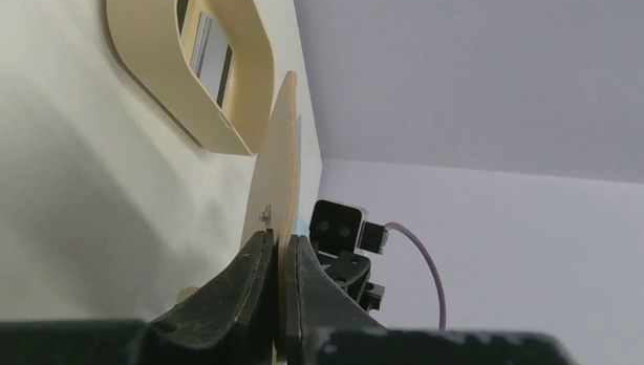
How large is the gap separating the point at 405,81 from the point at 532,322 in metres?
0.480

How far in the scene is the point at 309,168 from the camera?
2.829 feet

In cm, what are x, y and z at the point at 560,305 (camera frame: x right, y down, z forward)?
(42.5, 22.1, 82.4)

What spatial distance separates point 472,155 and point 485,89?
19.7cm

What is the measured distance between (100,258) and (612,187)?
97.2 cm

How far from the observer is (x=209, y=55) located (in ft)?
1.112

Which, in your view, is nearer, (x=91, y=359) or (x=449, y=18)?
(x=91, y=359)

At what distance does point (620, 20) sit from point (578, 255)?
0.439 meters

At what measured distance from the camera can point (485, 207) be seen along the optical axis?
3.060ft

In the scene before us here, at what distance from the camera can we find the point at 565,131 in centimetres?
81.5

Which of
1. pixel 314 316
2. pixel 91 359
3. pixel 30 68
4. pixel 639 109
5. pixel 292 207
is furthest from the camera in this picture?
pixel 639 109

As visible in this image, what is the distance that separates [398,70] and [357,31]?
10.1 centimetres

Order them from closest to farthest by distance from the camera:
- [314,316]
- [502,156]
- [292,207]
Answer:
[314,316]
[292,207]
[502,156]

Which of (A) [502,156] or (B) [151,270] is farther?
(A) [502,156]

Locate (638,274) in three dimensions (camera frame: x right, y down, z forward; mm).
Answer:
(569, 166, 837)

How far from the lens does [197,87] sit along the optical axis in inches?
9.87

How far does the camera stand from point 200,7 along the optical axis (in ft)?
1.052

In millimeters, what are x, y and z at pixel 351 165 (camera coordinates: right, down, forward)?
(65, -38, 1021)

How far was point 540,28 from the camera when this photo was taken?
2.088ft

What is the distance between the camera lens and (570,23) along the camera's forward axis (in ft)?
2.049

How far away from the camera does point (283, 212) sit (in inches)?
5.69

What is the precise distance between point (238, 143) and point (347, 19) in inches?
16.26

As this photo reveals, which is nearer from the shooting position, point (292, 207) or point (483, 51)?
point (292, 207)
